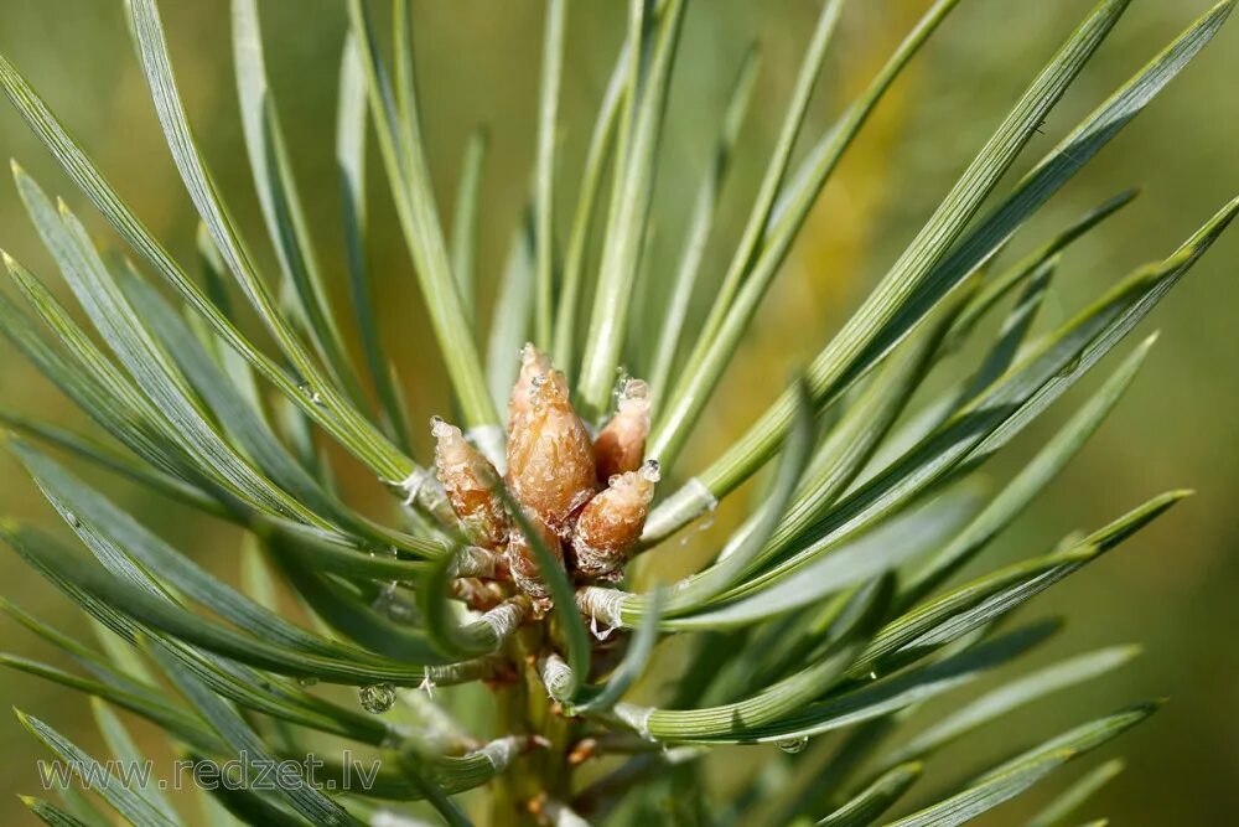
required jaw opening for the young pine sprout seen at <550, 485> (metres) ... 0.016
